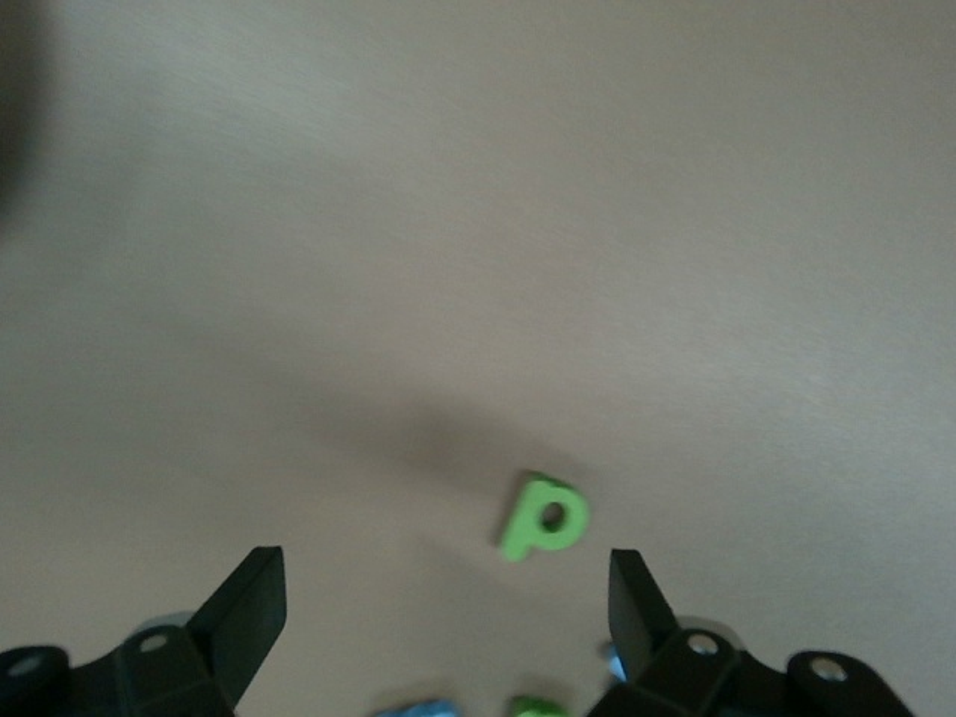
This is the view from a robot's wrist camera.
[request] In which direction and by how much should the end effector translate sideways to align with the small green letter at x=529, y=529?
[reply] right 1.1 inches
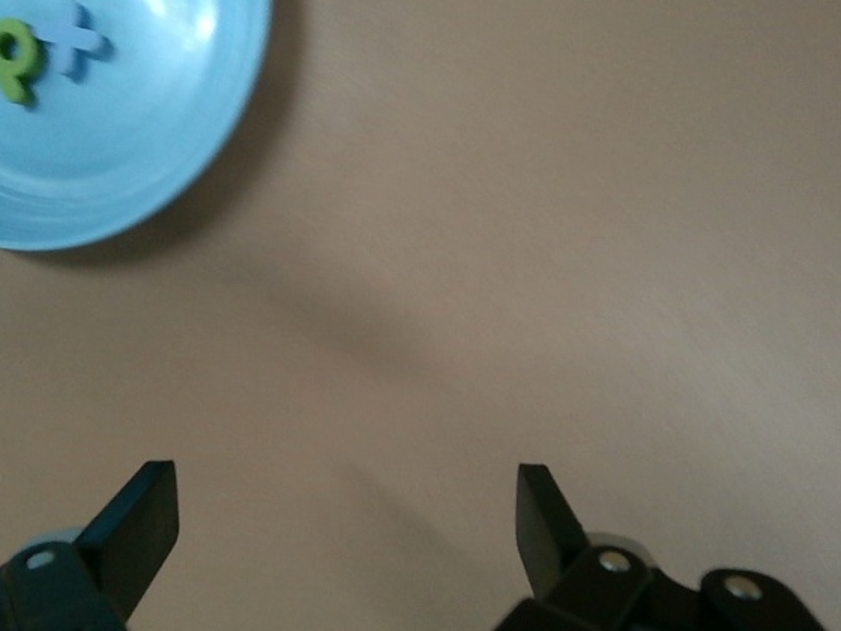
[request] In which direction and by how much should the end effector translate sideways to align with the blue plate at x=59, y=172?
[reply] left 5.1 inches
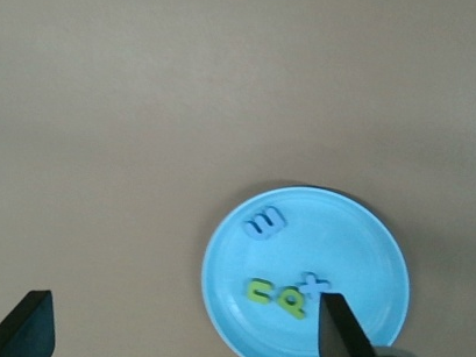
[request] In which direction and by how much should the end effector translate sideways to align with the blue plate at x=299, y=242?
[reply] right 3.8 inches
